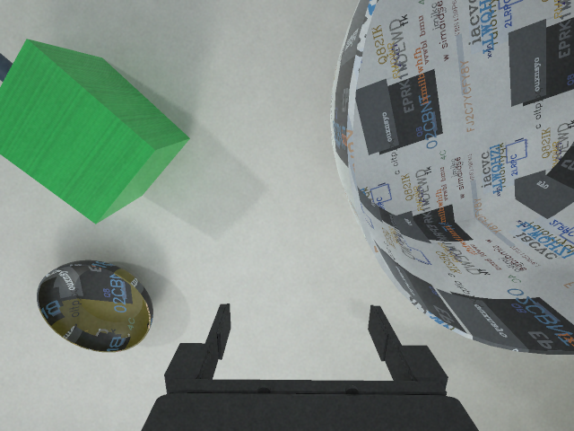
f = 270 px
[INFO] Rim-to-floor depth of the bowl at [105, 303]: 2 centimeters
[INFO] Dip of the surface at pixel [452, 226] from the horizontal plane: 78°
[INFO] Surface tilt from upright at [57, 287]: 47°
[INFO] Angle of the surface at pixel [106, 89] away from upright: 0°
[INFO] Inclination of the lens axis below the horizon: 68°
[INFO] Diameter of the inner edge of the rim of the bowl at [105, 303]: 10 centimeters
